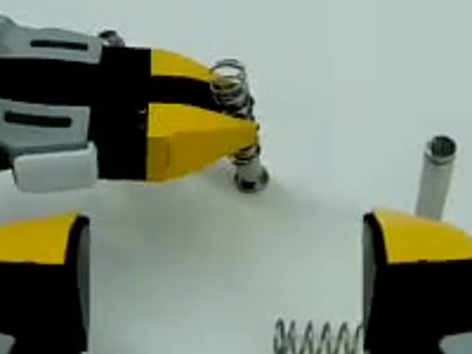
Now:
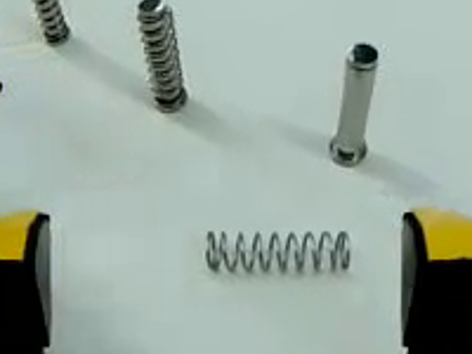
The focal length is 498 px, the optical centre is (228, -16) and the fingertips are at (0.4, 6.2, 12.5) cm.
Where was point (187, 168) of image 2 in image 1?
[264, 254]
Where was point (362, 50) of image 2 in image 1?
[440, 143]
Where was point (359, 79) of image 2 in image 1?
[437, 173]
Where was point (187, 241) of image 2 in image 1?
[258, 329]
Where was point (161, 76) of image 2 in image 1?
[241, 161]
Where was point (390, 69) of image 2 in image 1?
[468, 151]
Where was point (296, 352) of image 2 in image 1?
out of view
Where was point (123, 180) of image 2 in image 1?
[199, 265]
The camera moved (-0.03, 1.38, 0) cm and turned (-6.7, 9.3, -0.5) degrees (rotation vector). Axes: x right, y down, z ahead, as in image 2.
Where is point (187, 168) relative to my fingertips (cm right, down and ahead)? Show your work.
Same point in image 1: (264, 254)
Lens distortion: too large to triangulate
Estimated depth ≈ 20.3 cm
Right of the camera ≈ -1.7 cm
Down from the camera ≈ 7.9 cm
From the fingertips = (right, down, depth) - fingertips = (-1.7, 7.9, 20.3) - (0.4, 6.2, 12.5) = (-2.1, 1.7, 7.8) cm
Between the fingers? no
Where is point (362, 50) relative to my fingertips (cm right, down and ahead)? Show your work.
Same point in image 1: (440, 143)
Lens distortion: too large to triangulate
Estimated depth ≈ 17.3 cm
Right of the camera ≈ 4.8 cm
Down from the camera ≈ 2.4 cm
From the fingertips = (right, down, depth) - fingertips = (4.8, 2.4, 17.3) - (0.4, 6.2, 12.5) = (4.4, -3.8, 4.8) cm
Between the fingers? no
